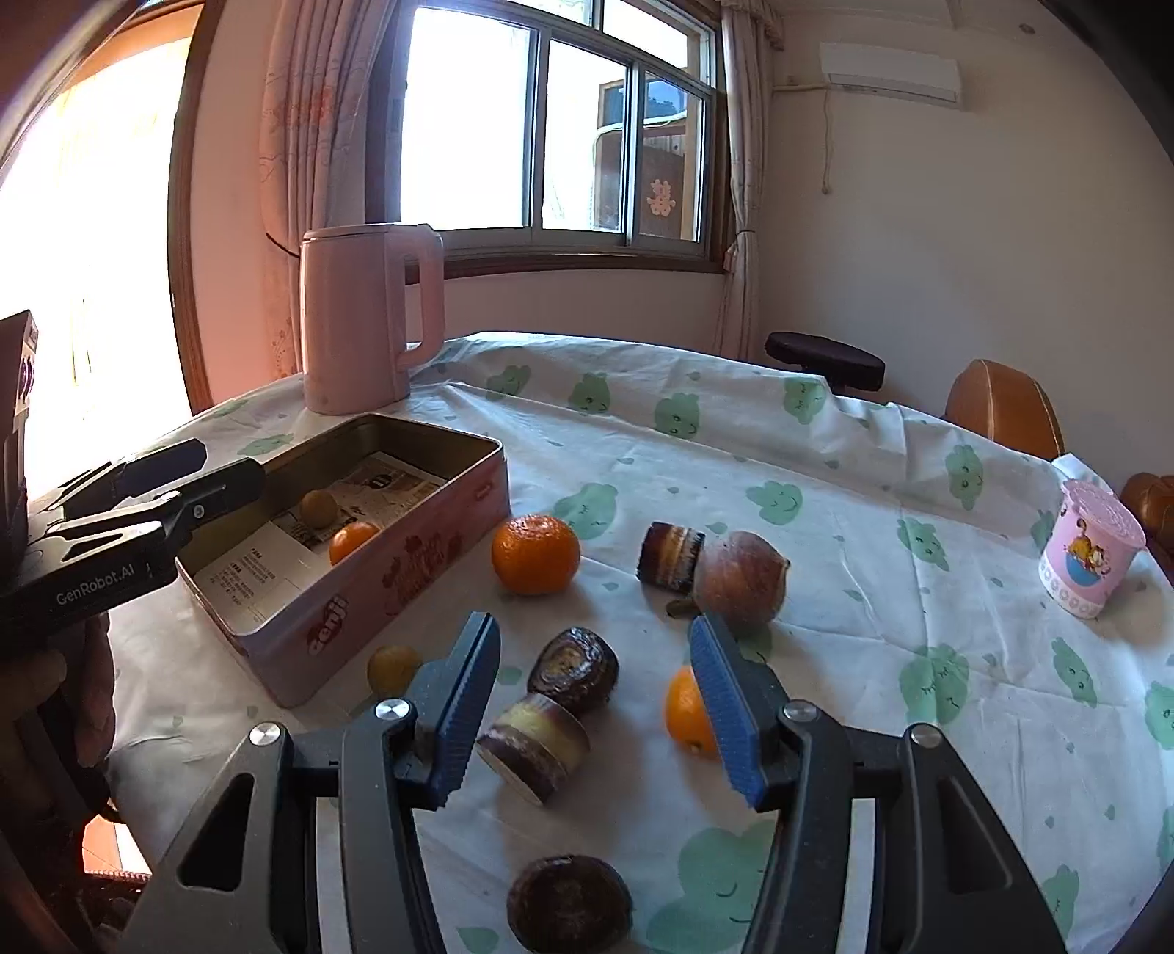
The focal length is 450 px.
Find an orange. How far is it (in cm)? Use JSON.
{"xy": [536, 548], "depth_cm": 21.8}
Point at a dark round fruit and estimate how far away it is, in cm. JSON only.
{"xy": [577, 671], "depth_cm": 16.5}
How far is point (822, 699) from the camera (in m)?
0.174
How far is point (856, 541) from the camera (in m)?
0.277
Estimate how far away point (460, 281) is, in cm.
119.4
